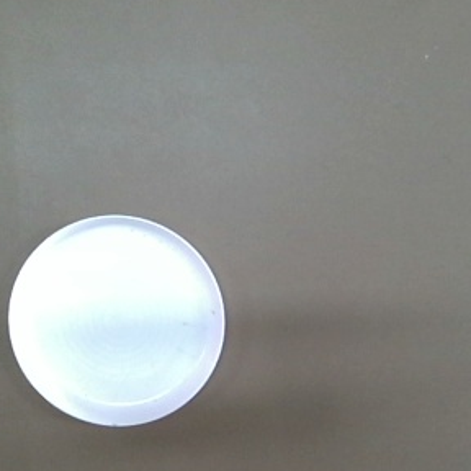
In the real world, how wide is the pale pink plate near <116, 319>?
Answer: 18.7 cm
